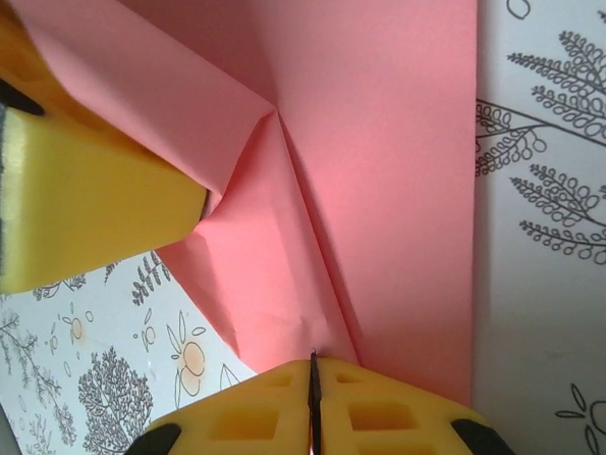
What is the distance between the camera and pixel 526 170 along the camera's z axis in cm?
6.9

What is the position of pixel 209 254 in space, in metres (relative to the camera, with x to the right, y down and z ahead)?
(-0.025, 0.007, 0.106)

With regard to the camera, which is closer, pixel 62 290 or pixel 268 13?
pixel 268 13

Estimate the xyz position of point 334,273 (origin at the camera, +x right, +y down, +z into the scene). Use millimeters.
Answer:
(7, 10, 89)

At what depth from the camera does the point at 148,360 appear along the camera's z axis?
0.465 feet

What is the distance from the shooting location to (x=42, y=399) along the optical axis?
0.20 m

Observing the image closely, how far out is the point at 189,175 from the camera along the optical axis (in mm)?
82

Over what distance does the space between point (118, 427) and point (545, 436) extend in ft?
0.49

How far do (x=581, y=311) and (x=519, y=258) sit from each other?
1.2cm

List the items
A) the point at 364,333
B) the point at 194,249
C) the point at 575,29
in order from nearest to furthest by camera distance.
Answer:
the point at 575,29 → the point at 364,333 → the point at 194,249

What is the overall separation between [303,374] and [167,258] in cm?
5.9

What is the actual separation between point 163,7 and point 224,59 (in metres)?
0.03

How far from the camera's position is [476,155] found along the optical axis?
0.243 ft

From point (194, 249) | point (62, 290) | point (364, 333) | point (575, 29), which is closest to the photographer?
point (575, 29)

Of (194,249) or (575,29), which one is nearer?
(575,29)

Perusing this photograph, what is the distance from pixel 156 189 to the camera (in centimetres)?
8.0

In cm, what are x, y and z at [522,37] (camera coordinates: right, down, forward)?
(3.9, -3.4, 6.9)

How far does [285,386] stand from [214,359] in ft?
0.17

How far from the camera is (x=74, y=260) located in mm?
76

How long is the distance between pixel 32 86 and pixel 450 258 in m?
0.08

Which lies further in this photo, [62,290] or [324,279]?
[62,290]

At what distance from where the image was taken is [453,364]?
0.248ft

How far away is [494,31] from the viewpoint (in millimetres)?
71
